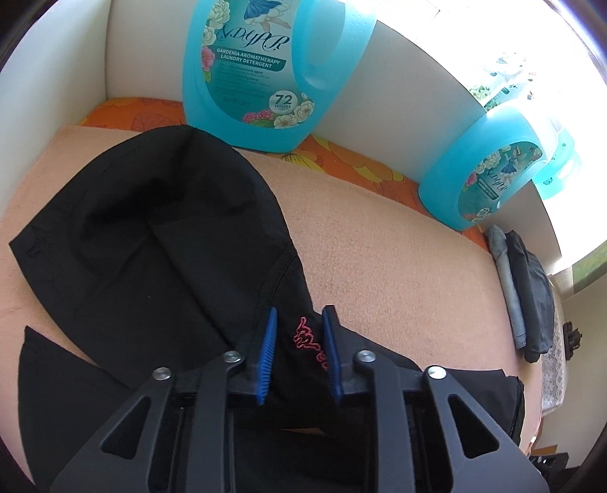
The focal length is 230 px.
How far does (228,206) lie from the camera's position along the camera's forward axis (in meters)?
0.147

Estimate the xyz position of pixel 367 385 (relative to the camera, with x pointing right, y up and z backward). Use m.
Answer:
(0.022, -0.044, -0.066)

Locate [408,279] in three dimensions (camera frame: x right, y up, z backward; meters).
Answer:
(0.120, -0.030, -0.238)

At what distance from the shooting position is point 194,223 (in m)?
0.150

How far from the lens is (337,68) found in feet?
0.537

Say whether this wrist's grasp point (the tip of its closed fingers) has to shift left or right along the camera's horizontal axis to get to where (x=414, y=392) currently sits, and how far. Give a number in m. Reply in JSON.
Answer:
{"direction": "right", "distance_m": 0.039}

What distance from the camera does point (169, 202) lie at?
0.152 metres

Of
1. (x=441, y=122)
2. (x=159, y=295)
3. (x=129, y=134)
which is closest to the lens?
(x=159, y=295)

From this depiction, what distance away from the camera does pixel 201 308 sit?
0.443ft

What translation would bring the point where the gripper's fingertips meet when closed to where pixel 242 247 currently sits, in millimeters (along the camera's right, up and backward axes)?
(-35, 38, -13)

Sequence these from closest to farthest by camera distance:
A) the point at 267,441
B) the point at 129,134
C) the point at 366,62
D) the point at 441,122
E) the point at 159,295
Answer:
the point at 267,441 → the point at 159,295 → the point at 129,134 → the point at 366,62 → the point at 441,122

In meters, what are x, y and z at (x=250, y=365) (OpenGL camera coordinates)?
(-0.017, -0.039, -0.073)

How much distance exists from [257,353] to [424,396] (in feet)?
0.204

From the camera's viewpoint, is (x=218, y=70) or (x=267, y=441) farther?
(x=218, y=70)

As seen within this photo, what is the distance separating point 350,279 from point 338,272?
14 millimetres

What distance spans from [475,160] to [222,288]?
1.060ft

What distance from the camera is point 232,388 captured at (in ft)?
0.210

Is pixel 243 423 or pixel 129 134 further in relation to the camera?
pixel 129 134

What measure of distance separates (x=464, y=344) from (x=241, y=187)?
314 mm

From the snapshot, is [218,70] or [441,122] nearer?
[218,70]

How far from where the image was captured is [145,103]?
0.225 metres

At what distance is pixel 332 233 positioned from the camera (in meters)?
0.224

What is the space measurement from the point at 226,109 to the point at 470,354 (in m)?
0.409

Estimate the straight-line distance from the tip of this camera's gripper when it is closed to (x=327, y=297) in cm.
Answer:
6.3

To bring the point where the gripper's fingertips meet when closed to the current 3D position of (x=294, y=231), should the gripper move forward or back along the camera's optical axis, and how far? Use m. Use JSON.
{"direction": "forward", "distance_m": 0.077}

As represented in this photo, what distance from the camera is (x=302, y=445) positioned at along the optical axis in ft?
0.369

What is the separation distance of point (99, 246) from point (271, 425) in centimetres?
17.0
